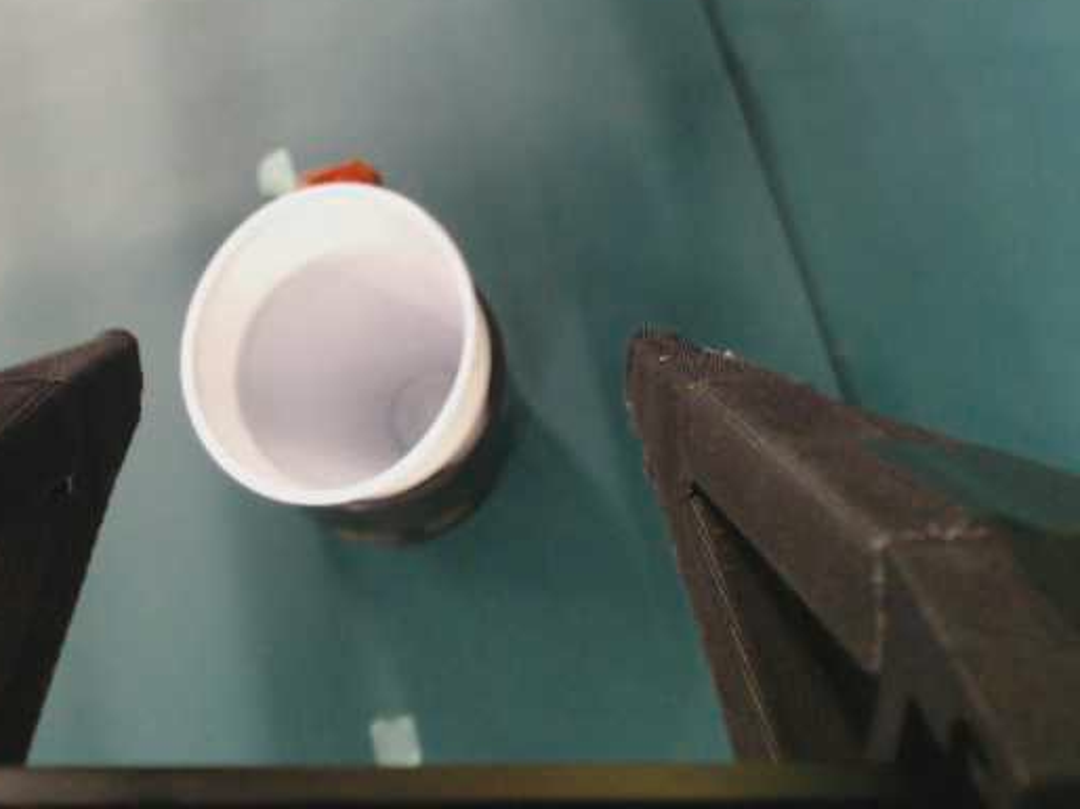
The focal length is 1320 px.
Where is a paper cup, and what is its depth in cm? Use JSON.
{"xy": [339, 362], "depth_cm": 37.5}
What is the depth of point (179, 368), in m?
0.42
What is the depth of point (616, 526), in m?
0.39
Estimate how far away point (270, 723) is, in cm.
38.0
